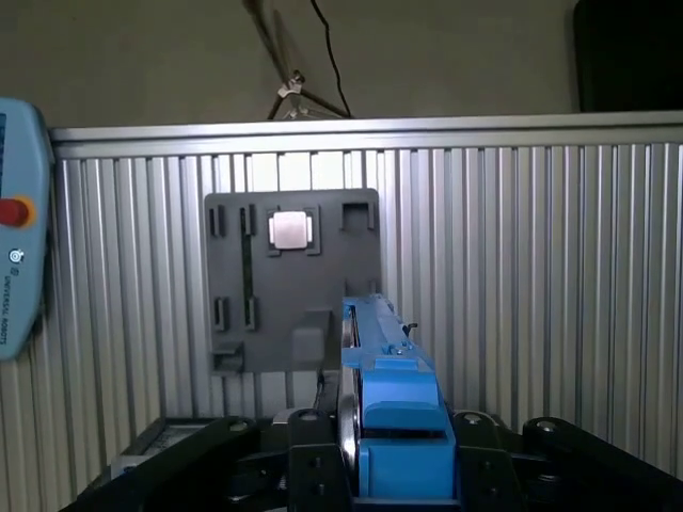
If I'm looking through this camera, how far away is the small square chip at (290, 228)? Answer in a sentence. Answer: Relative to the camera, the small square chip at (290, 228) sits at a depth of 483 mm.
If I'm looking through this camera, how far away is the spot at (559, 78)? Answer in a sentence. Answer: Relative to the camera, the spot at (559, 78) sits at a depth of 1261 mm.
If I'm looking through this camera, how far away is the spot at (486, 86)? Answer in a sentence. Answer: Relative to the camera, the spot at (486, 86) sits at a depth of 1265 mm.
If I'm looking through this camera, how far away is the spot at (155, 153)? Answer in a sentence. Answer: Relative to the camera, the spot at (155, 153) sits at a depth of 498 mm.
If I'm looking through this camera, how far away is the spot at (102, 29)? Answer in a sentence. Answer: Relative to the camera, the spot at (102, 29) sits at a depth of 1278 mm.
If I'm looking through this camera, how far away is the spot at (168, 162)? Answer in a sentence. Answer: Relative to the camera, the spot at (168, 162) sits at a depth of 501 mm.
